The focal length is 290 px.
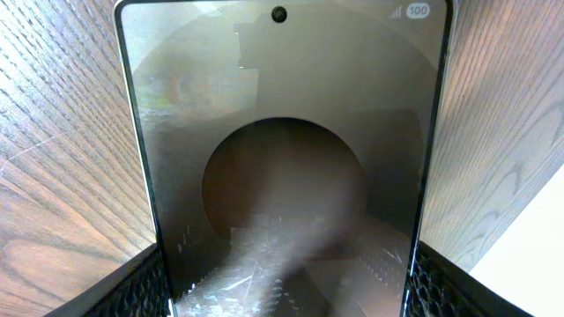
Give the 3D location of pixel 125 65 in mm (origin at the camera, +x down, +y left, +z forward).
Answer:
(-24, 41, 74)

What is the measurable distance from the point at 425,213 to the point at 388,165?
340 mm

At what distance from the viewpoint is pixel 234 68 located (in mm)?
72

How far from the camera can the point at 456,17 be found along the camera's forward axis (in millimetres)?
169

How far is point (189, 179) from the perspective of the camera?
0.273ft

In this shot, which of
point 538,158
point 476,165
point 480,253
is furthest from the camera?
point 480,253

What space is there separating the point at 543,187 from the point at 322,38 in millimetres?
578

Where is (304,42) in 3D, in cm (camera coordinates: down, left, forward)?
(-2.8, -0.5, 6.9)

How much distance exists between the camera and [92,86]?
13.3 centimetres

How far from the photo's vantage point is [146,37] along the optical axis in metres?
0.070

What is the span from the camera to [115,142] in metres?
0.157

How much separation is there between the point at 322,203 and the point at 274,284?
33 mm

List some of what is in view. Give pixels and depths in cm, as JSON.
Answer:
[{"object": "brown wood-grain table", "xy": [61, 132], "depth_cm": 14.4}]

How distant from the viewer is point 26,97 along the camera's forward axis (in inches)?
5.01

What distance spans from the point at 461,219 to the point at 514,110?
23.2 centimetres

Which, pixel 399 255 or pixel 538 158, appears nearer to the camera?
pixel 399 255

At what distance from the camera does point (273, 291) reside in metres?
0.094

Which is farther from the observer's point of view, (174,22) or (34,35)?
(34,35)
